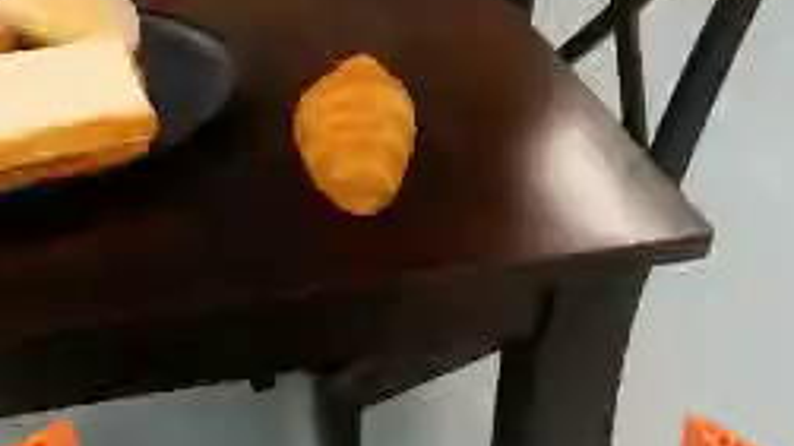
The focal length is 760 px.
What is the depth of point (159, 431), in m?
1.18
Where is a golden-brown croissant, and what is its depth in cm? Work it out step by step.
Pixel: (355, 118)
Edges: (313, 181), (405, 89)
Size in pixels = √((405 − 313)² + (181 − 89)²) = 130 px
Physical size ≈ 7.5 cm
Distance from the camera = focal length × physical size / size in pixels = 760 × 7.5 / 130 = 43.8 cm
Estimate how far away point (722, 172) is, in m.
1.75
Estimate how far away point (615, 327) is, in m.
0.47
